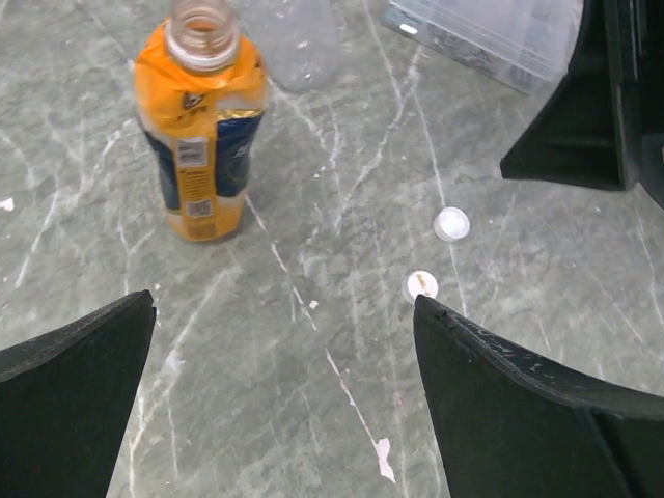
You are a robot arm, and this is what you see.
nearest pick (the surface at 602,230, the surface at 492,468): the surface at 492,468
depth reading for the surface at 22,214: 338 millimeters
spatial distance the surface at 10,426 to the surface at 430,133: 454 millimeters
